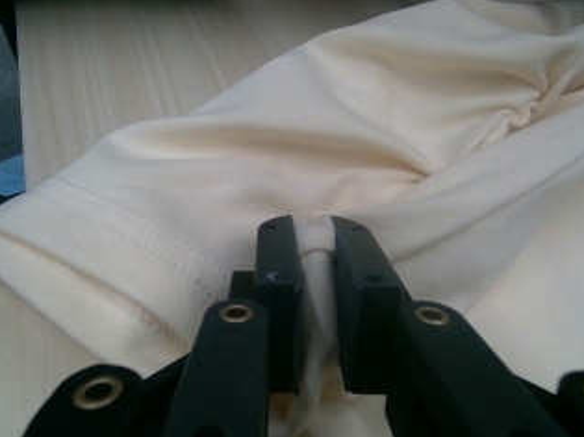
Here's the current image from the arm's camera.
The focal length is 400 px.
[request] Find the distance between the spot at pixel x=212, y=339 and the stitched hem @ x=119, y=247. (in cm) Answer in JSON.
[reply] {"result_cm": 4.2}
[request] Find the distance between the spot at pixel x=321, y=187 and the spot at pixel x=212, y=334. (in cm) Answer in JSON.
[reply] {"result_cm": 7.4}
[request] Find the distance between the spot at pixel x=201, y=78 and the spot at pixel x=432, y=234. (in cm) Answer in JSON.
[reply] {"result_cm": 11.4}
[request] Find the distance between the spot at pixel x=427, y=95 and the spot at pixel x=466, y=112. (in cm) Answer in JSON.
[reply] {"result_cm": 1.6}
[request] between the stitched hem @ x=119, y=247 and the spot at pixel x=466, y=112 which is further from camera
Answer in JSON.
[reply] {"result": "spot at pixel x=466, y=112"}
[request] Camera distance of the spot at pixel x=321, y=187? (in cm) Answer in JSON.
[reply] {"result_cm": 12.7}
